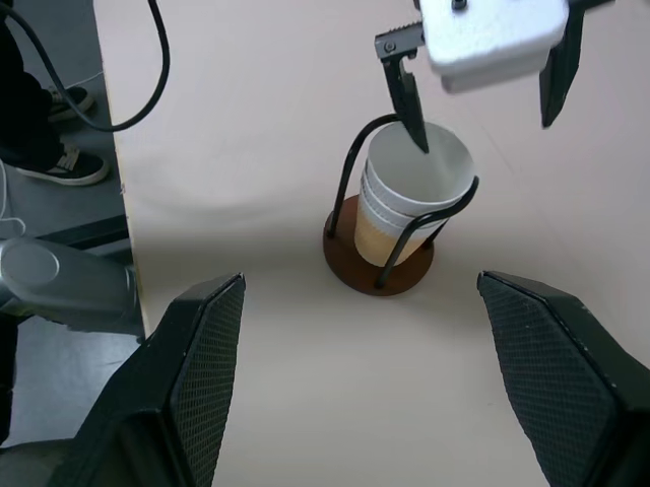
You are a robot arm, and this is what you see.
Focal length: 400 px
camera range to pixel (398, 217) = 10.6 inches
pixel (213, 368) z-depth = 3.0 inches
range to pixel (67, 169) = 46.3 inches
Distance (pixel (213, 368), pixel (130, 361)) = 0.6 inches
